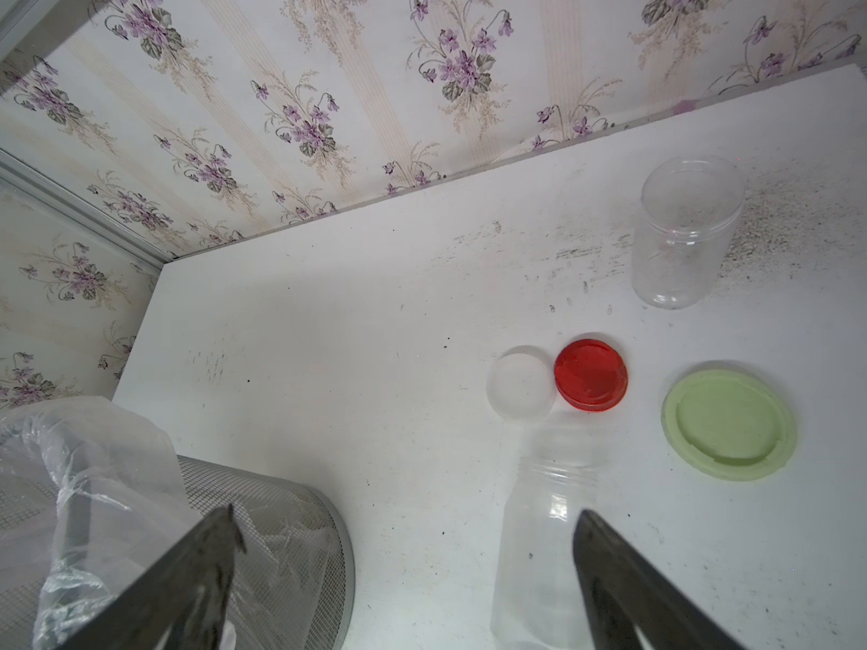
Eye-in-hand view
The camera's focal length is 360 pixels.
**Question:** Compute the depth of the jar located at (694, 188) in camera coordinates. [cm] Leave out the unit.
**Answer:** 27

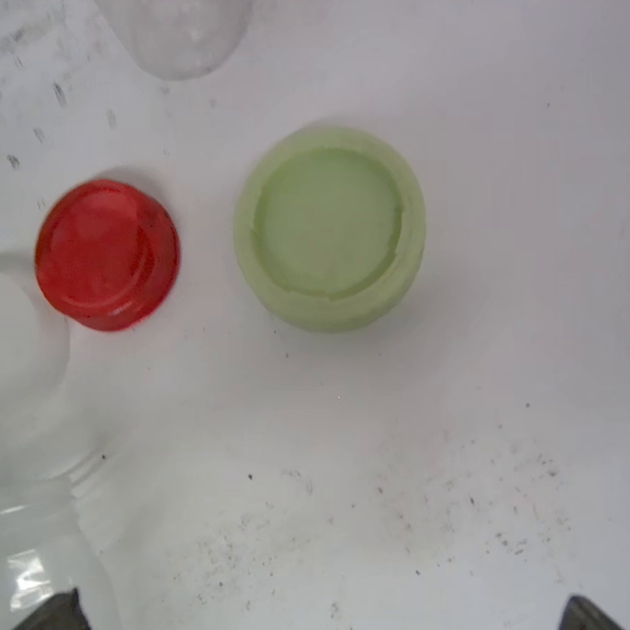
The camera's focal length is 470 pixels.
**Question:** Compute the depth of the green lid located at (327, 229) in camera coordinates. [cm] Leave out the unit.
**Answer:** 20

